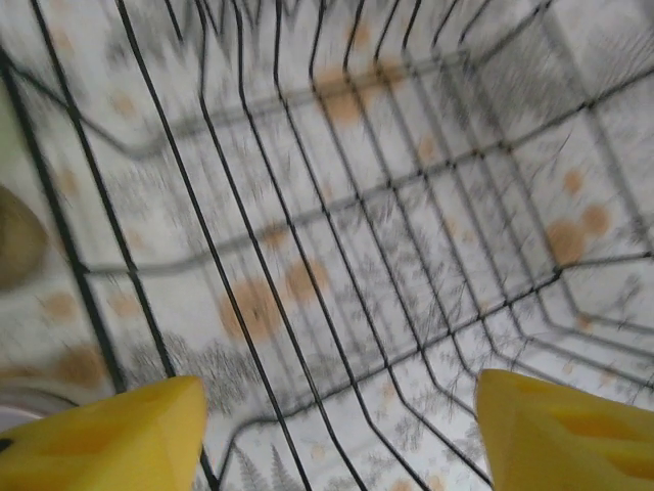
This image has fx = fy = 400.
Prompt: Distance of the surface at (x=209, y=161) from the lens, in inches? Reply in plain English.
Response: In this image, the depth of the surface at (x=209, y=161) is roughly 10.8 in.

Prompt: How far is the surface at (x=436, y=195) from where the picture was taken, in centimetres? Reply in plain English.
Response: The depth of the surface at (x=436, y=195) is 31.0 cm.

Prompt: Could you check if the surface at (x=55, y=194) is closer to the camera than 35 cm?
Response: yes

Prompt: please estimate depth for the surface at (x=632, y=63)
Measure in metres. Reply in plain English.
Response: From the lens, the surface at (x=632, y=63) is about 0.377 m away.

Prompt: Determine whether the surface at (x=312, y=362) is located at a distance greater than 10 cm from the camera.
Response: yes

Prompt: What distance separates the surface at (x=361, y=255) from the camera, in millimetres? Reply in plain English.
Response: Along the camera's viewing axis, the surface at (x=361, y=255) is 289 mm out.

